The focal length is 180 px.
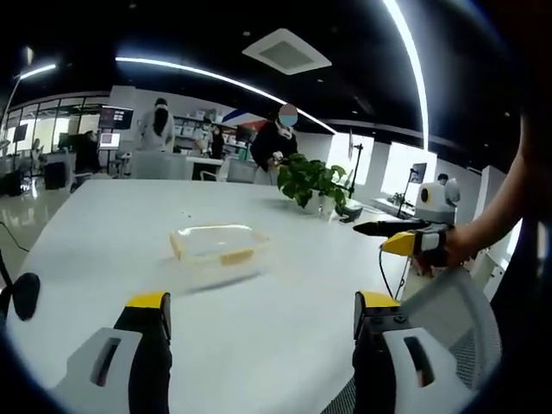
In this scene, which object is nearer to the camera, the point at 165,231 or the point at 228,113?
the point at 165,231

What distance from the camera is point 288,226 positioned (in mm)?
685

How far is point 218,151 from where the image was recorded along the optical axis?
4538mm

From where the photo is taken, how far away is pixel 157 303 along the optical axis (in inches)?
3.09

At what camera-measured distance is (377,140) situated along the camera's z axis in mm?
4963

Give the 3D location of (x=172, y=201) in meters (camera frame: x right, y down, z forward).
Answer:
(-0.390, -0.029, 0.665)

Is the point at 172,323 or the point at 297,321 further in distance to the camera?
the point at 297,321

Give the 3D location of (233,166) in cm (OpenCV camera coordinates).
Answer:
(-55.0, -62.8, 267.4)

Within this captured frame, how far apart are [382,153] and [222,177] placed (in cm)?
501.8

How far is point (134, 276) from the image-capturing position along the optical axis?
242 mm

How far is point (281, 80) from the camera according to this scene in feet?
11.218

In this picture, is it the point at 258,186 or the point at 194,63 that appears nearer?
the point at 258,186

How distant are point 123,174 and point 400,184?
6.763 metres

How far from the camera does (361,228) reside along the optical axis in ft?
1.013

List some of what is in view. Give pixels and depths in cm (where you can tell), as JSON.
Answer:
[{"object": "potted green plant", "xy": [316, 185], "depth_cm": 83.9}, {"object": "white table", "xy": [104, 225]}, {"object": "clear plastic food container", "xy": [217, 247]}]

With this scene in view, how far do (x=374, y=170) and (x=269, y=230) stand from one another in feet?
18.773

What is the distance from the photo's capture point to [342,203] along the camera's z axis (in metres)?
0.876

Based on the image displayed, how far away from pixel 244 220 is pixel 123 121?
3086 millimetres
